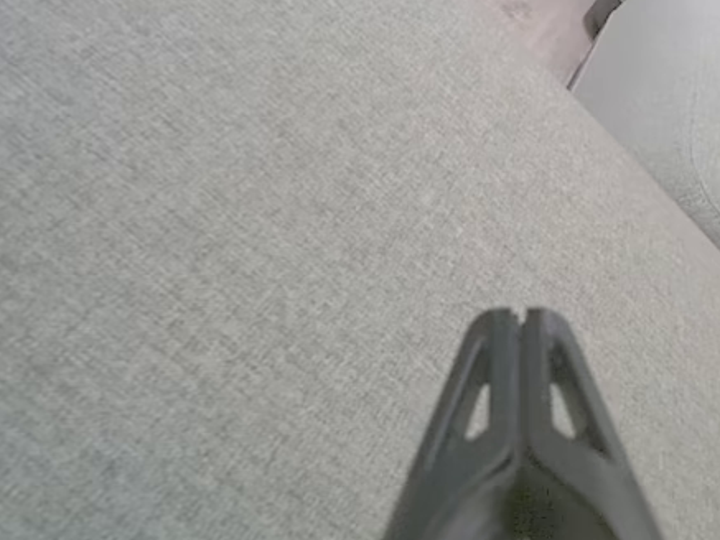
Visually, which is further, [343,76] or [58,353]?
[343,76]

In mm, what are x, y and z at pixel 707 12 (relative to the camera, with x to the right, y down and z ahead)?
(468, -353, 1031)

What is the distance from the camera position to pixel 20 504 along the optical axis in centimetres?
13.9

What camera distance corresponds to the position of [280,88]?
0.773ft

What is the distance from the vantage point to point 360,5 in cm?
29.7

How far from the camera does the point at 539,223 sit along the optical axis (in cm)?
28.0

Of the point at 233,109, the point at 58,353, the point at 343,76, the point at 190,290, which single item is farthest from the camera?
the point at 343,76

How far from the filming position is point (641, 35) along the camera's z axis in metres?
1.055

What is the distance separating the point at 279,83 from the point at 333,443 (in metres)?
0.109

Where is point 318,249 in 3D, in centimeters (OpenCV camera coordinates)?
(-1.0, -0.5, 20.7)

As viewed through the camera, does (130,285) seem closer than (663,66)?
Yes

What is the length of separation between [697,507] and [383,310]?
12.2 cm

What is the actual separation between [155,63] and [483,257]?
105 millimetres

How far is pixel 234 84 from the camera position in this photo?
22.4cm

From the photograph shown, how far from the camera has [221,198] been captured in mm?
197

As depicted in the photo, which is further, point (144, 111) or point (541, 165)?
point (541, 165)

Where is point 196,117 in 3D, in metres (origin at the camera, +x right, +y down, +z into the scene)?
(-0.039, -0.037, 0.208)

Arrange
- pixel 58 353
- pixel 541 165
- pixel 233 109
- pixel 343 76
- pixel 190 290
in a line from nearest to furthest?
pixel 58 353 < pixel 190 290 < pixel 233 109 < pixel 343 76 < pixel 541 165

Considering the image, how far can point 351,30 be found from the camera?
0.919 ft

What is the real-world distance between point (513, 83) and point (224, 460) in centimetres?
24.1

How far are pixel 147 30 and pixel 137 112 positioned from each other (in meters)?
0.031

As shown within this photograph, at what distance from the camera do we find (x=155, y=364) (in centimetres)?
16.4

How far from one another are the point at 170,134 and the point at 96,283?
0.048 meters
